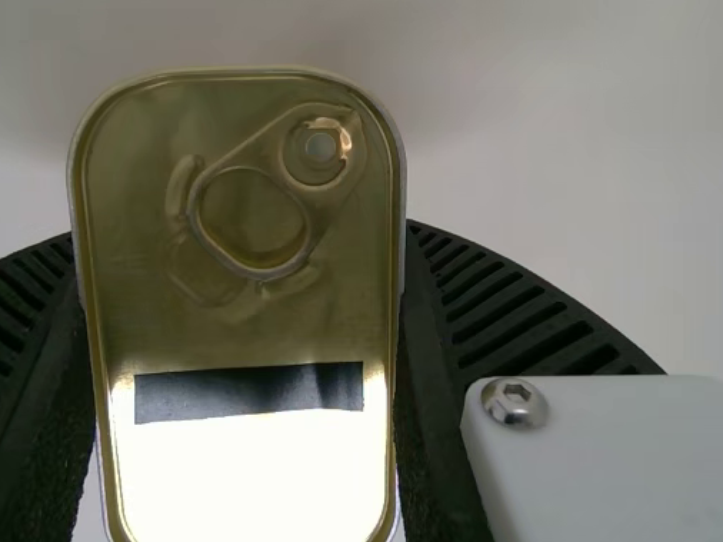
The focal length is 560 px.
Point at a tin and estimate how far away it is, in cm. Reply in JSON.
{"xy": [243, 315], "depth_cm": 9.2}
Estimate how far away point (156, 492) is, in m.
0.09
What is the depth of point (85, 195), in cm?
8.8
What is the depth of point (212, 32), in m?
0.17
